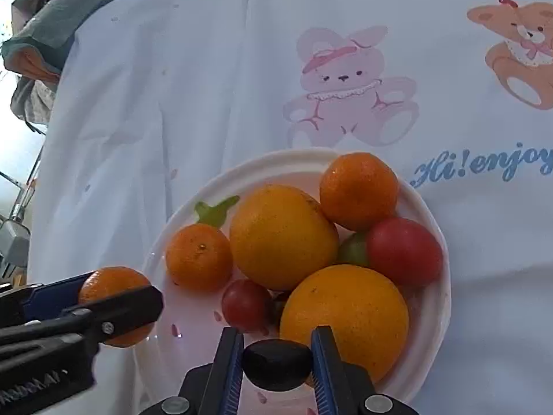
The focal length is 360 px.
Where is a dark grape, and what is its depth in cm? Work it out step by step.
Pixel: (278, 365)
Opposite edges: (277, 338), (277, 392)
Apparent span = 392 - 338 = 54 px
Physical span: about 1.8 cm
Distance = focal length * physical span / apparent span = 360 * 1.8 / 54 = 12.0 cm
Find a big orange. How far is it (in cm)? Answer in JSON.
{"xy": [344, 320], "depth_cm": 14.5}
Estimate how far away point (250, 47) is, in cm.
33.2
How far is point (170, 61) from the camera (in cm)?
39.4
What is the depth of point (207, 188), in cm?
25.6
